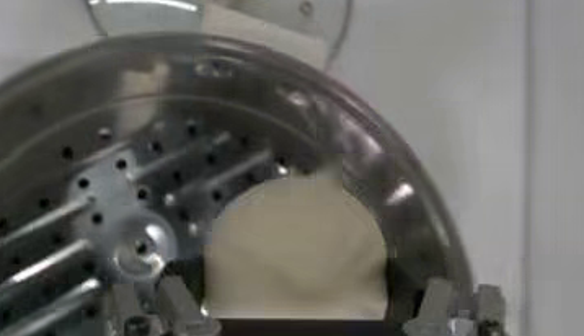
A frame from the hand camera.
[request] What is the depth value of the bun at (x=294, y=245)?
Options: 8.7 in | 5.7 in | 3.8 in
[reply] 8.7 in
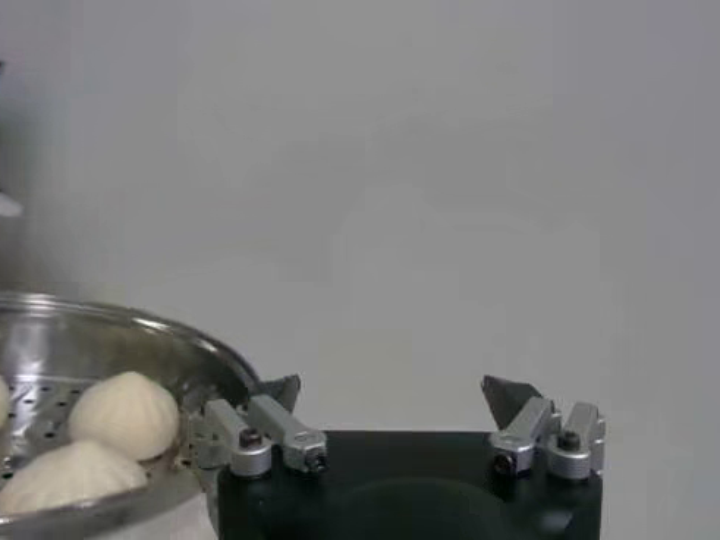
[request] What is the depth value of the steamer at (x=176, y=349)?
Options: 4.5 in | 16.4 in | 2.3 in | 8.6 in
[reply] 16.4 in
